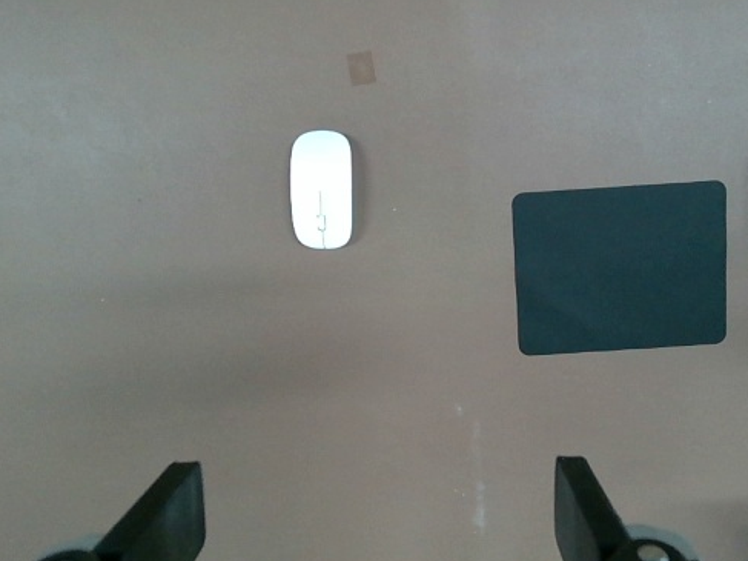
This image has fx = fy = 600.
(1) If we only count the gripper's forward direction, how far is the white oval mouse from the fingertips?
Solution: 0.412 m
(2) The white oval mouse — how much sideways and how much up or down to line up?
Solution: Left 0.085 m / up 0.090 m
